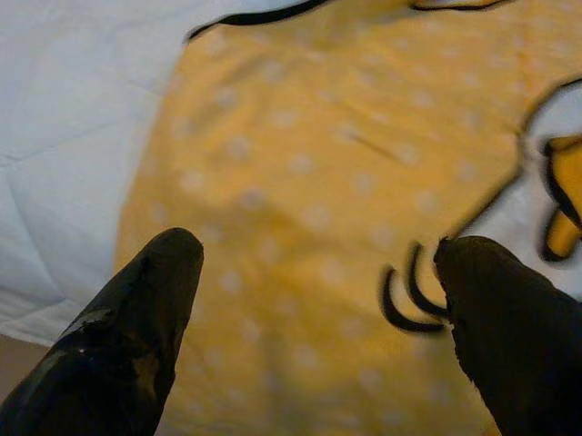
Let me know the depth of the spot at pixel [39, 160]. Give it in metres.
0.218 m
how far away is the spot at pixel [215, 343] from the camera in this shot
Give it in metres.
0.186 m
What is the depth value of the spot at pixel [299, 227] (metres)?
0.176 m
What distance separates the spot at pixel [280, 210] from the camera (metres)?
0.177 m
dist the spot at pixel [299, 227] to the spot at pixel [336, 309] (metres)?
0.042 m
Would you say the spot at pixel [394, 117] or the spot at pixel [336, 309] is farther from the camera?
The spot at pixel [394, 117]
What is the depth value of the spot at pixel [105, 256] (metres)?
0.206 m
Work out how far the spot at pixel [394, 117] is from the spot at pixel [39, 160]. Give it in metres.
0.208 m
